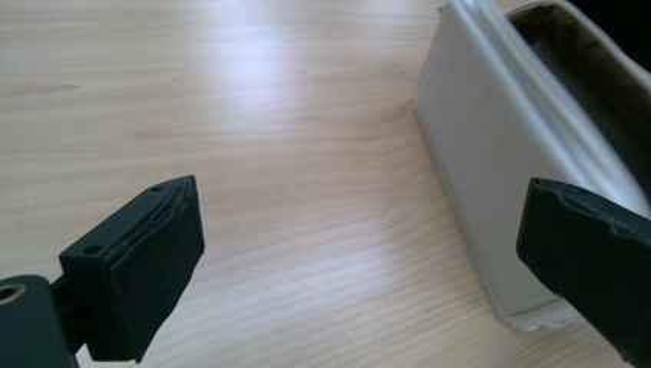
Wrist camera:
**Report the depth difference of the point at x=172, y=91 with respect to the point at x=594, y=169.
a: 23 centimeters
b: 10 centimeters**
b

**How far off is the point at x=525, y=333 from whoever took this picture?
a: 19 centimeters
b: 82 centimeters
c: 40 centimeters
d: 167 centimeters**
a

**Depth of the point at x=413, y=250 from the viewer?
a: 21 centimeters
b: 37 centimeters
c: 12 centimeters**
a

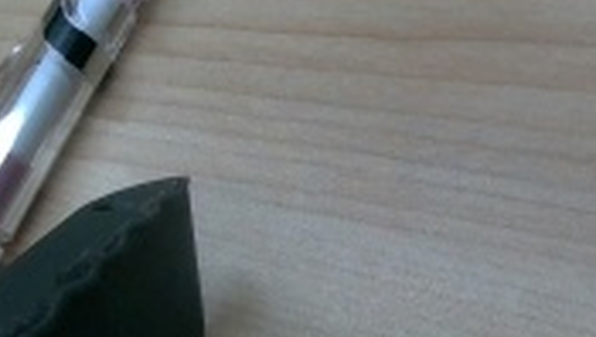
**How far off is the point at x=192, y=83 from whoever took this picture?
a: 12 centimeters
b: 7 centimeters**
a

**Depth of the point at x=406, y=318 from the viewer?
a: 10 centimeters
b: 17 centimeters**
a

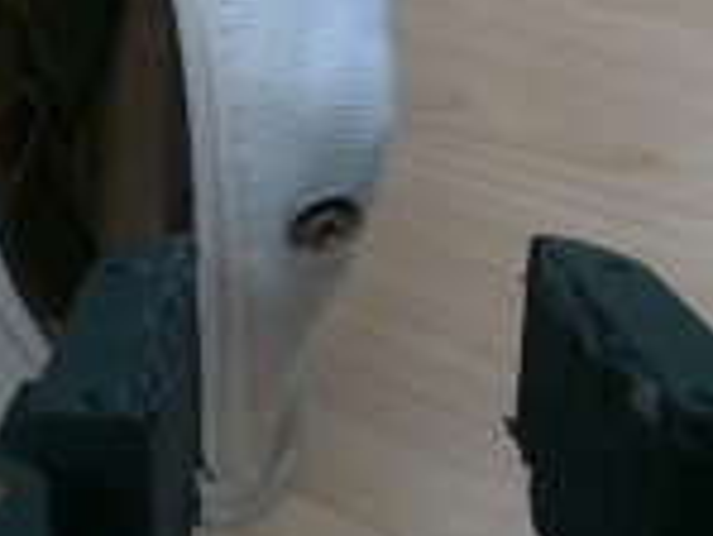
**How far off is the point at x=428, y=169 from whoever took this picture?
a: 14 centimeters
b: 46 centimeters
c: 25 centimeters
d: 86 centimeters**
c

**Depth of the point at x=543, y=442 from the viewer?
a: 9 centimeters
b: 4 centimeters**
a

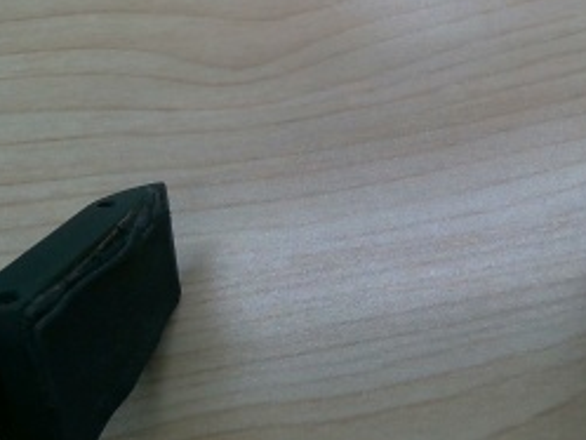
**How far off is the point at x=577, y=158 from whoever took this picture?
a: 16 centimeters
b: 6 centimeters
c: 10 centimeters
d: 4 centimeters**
c

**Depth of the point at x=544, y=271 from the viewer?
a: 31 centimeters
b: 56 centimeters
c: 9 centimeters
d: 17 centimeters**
c

